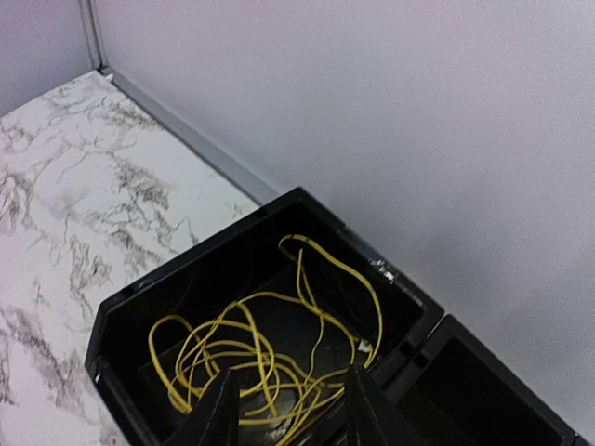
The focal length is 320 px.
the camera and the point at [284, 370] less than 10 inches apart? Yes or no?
yes

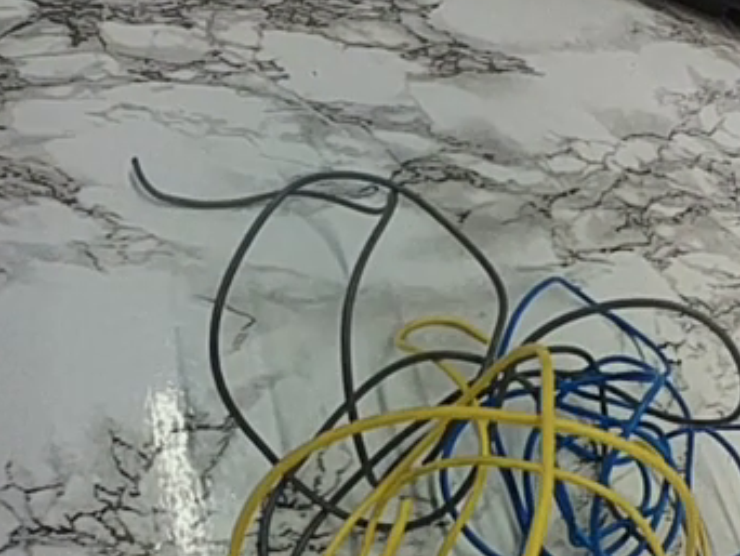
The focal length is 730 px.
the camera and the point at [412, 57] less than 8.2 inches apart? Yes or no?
no

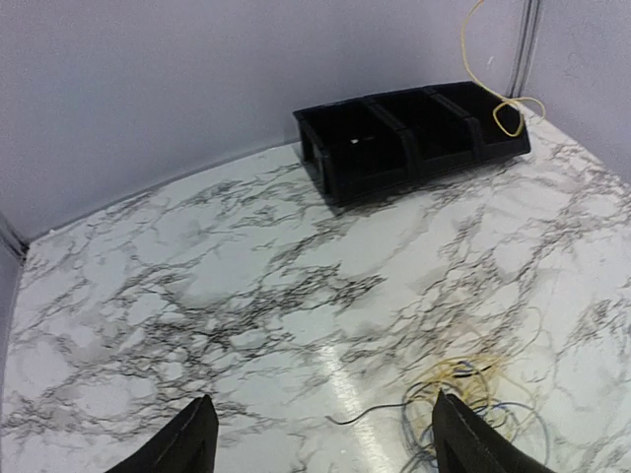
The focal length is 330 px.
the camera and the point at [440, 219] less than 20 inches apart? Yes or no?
yes

